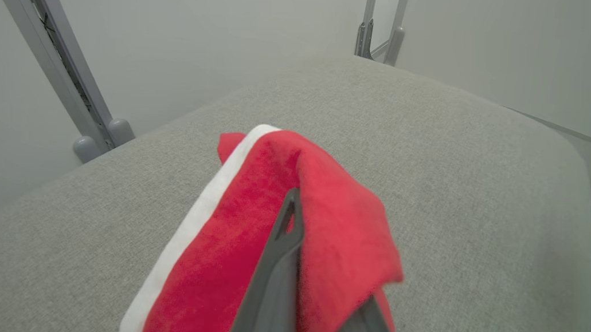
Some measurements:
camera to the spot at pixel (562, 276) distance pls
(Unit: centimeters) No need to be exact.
The spot at pixel (562, 276) sits about 22 centimeters away.

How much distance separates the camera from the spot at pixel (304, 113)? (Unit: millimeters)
Around 380 millimeters.

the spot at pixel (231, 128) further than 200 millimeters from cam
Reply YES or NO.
YES

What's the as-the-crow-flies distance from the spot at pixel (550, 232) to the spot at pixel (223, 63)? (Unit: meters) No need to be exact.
0.71 meters or so.

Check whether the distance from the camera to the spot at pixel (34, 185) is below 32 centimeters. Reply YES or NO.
NO

